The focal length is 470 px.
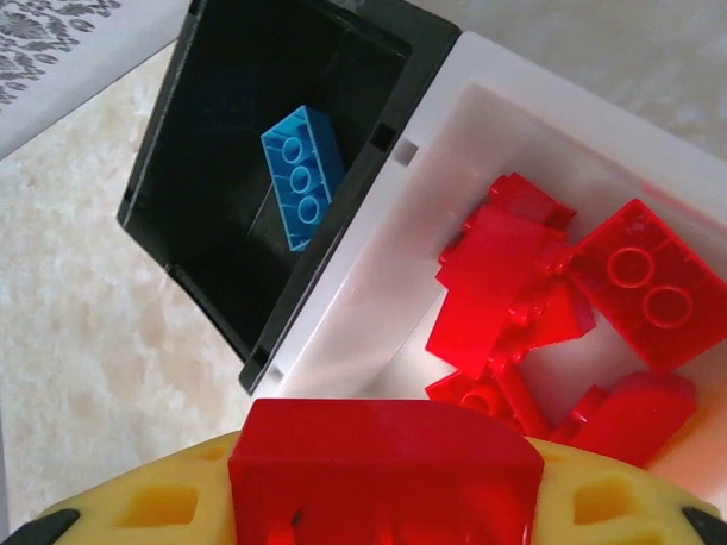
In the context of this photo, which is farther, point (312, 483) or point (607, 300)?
point (607, 300)

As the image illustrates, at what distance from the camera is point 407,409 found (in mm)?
80

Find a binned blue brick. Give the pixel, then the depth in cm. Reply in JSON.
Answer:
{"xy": [301, 175], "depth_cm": 23.3}

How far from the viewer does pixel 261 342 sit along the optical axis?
0.171m

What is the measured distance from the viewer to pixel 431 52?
12.8cm

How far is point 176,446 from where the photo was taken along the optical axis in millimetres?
340

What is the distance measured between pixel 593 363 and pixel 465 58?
0.387 feet

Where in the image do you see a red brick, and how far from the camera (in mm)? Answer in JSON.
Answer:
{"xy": [384, 467], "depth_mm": 63}

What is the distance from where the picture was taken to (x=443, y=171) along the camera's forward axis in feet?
0.464

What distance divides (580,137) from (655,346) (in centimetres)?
7.4

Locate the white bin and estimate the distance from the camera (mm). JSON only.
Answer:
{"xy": [374, 300], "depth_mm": 167}

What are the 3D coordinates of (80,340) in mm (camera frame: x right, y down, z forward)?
(-261, 63, 425)

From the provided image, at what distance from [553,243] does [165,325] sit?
294 mm

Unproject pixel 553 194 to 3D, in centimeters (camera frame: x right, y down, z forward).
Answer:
(7.3, -3.0, 18.0)

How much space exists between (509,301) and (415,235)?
0.124 feet

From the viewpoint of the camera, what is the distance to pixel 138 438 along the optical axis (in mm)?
370

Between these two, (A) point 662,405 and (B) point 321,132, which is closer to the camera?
(A) point 662,405

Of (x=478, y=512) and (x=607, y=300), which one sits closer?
(x=478, y=512)

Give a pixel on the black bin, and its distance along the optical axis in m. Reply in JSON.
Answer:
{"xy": [206, 169], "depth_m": 0.234}

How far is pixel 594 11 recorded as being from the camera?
0.176 meters

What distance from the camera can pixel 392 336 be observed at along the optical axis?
0.667 ft
